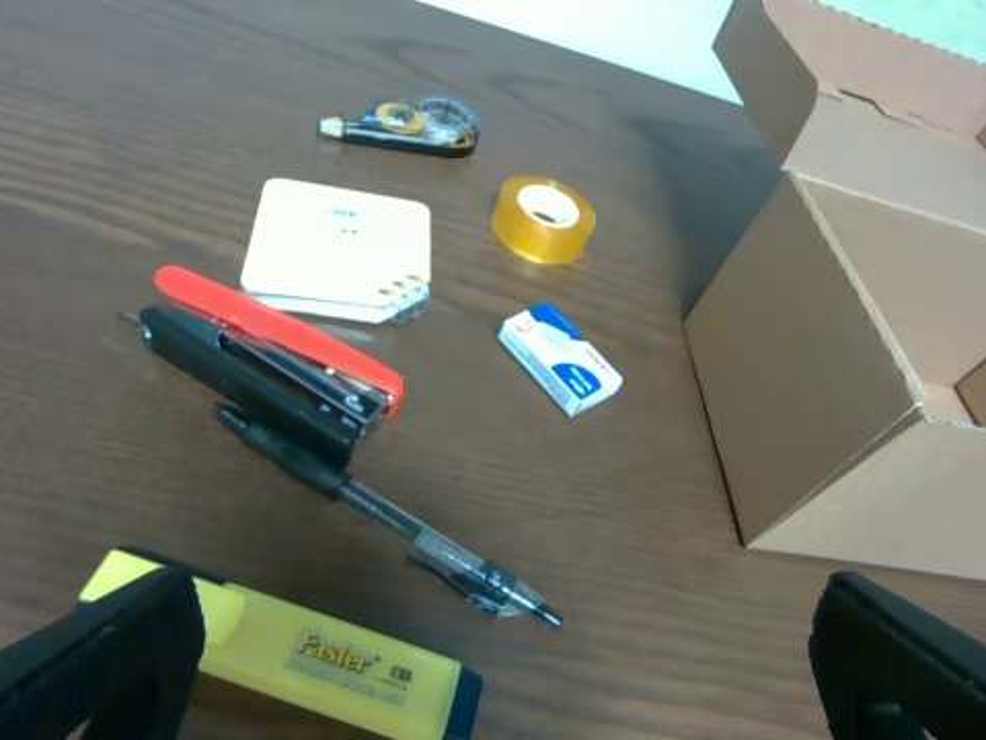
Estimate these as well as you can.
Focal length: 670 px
> If the items were numbered upward starting from the bottom of the picture, which of the tape roll located at column 545, row 218 or the yellow highlighter located at column 344, row 671 gets the larger number?
The tape roll
> Does the tape roll located at column 545, row 218 fail to be farther from the lens than the pen located at column 471, row 574?
No
> Assuming the yellow highlighter located at column 344, row 671 and the tape roll located at column 545, row 218 were identical in real size, which would cover more pixels, the tape roll located at column 545, row 218 or the yellow highlighter located at column 344, row 671?
The yellow highlighter
> Would turning the camera right swing it toward or away from the yellow highlighter located at column 344, row 671?
Away from
